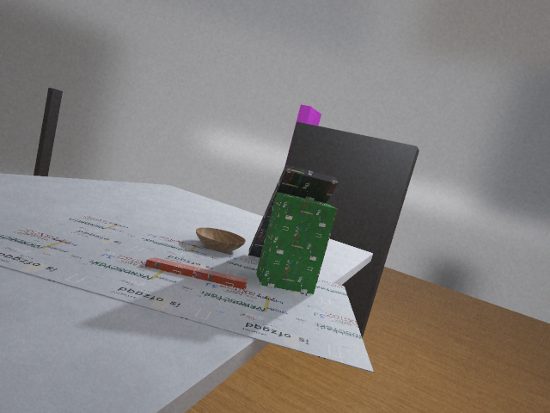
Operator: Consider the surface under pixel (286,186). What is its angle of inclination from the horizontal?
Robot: about 56 degrees
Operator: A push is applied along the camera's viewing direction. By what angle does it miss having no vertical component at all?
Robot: about 7 degrees
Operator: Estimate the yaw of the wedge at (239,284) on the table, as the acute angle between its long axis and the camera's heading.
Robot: about 86 degrees
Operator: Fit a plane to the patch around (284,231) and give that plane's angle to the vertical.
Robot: about 0 degrees
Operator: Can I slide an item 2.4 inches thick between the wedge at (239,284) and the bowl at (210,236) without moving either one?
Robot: yes
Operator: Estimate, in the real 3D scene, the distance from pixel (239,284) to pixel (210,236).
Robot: about 9.8 inches
